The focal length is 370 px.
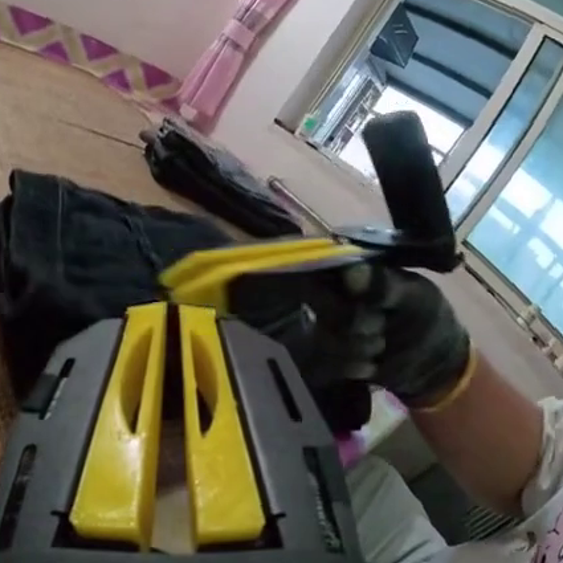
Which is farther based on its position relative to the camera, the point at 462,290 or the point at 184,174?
the point at 462,290

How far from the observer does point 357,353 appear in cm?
23.1

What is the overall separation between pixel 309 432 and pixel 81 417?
51 mm

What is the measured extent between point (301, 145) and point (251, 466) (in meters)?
1.882

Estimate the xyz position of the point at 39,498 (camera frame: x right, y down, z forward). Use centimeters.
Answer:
(-4.3, 4.1, 5.1)

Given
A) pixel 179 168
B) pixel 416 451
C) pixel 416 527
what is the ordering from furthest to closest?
1. pixel 416 451
2. pixel 179 168
3. pixel 416 527

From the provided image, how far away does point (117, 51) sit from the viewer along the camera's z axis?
1776mm

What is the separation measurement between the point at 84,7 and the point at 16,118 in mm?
1565

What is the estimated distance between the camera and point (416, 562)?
0.456 m

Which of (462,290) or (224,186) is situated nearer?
(224,186)

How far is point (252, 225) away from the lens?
0.818 m

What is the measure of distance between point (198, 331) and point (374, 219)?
5.119ft

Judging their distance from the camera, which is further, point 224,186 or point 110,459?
point 224,186

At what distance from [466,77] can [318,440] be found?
458.7 centimetres

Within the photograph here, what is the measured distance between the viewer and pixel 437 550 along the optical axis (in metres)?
0.480

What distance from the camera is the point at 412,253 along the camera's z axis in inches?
9.36

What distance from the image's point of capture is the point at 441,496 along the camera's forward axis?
117.6 cm

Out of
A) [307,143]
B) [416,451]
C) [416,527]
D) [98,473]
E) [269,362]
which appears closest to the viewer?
[98,473]

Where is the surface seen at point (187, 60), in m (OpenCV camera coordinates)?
(-0.520, -1.408, 2.083)

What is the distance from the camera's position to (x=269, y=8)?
1851 millimetres

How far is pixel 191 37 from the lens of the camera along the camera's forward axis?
1.988m

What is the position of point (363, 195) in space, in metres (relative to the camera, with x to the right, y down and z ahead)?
(0.367, -0.371, 1.626)

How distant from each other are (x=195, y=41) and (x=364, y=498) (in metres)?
2.429
